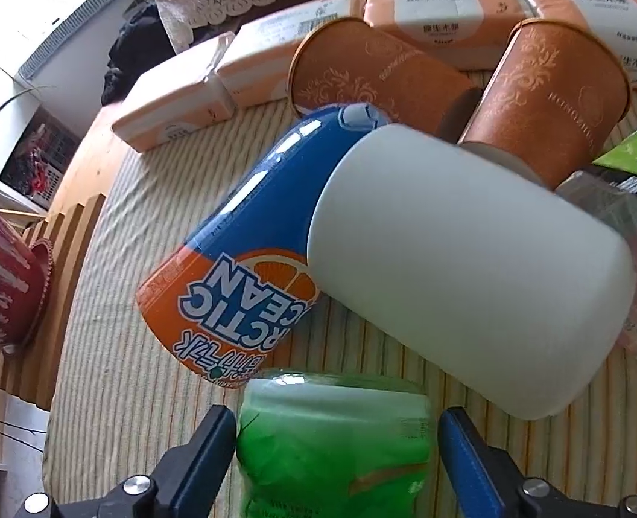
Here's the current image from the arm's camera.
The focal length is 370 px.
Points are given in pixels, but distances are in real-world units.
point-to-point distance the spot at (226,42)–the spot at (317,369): 28.1 cm
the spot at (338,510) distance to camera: 8.4 cm
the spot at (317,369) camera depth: 16.8 cm
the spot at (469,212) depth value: 9.7 cm
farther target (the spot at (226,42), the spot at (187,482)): the spot at (226,42)
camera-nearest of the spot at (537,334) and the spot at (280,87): the spot at (537,334)
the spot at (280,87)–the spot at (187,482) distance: 26.1 cm
